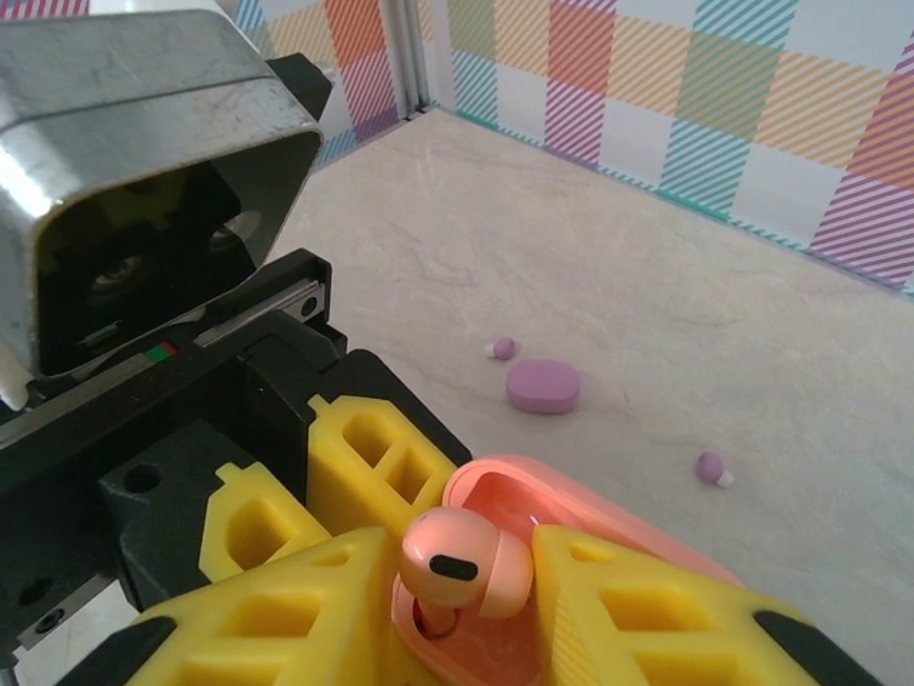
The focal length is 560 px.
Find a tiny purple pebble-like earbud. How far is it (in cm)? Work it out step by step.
Pixel: (709, 468)
Edge pixels: (702, 455), (722, 486)
Apparent size = √((722 − 702)² + (486 − 455)²) = 37 px
Real size ≈ 2.5 cm
Depth = focal length × real size ÷ apparent size = 560 × 2.5 ÷ 37 = 37.8 cm
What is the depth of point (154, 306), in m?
0.09
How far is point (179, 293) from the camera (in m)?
0.09
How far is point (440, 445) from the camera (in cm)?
12.4
